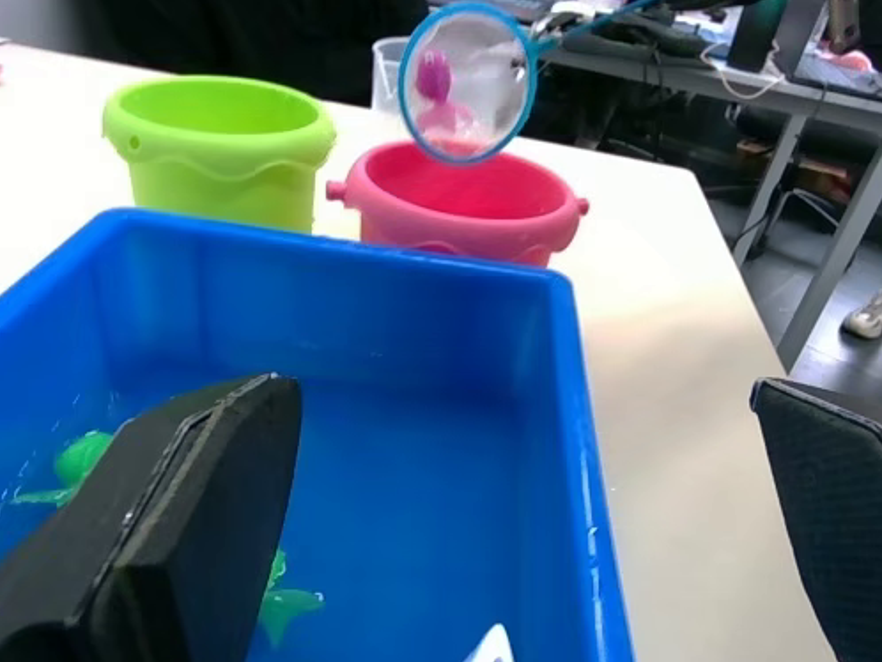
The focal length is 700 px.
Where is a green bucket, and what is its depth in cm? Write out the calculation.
Pixel: (216, 147)
Opposite edges: (103, 128), (321, 163)
Apparent size = sqrt((321 - 103)^2 + (163 - 128)^2) = 221 px
True size: about 10.1 cm
Distance = focal length * true size / apparent size = 700 * 10.1 / 221 = 32.0 cm
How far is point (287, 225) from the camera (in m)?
0.355
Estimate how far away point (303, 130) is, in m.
0.335
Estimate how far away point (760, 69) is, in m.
1.161
